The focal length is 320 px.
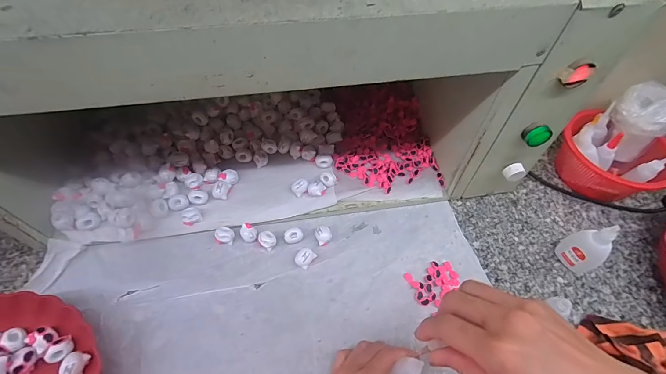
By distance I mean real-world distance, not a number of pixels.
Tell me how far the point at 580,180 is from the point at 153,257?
2.060ft

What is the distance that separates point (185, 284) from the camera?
408 millimetres

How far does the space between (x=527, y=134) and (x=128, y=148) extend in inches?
21.25

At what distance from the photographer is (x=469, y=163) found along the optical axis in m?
0.416

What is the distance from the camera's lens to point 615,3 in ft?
0.867

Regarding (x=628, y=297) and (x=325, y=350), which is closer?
(x=325, y=350)

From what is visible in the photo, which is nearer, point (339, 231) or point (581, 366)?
point (581, 366)

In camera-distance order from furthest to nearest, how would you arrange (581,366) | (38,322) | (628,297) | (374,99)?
1. (374,99)
2. (628,297)
3. (38,322)
4. (581,366)

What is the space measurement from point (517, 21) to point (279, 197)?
342mm

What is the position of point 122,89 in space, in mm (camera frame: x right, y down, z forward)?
(-165, -76, 252)

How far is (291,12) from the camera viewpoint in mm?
238

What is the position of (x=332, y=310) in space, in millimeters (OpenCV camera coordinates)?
(0, 149, 389)

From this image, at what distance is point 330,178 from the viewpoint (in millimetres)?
467

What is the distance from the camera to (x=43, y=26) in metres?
0.219

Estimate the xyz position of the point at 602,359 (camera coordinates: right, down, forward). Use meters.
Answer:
(0.161, 0.103, 0.192)

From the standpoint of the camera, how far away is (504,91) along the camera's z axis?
328 millimetres

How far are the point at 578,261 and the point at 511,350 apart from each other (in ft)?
1.026

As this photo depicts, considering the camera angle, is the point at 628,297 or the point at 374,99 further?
the point at 374,99

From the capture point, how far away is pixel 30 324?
0.366m

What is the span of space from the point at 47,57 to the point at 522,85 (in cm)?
40.1

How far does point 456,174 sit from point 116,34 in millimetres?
403

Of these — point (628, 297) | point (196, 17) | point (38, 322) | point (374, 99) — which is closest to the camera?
point (196, 17)

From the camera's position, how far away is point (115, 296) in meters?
0.397
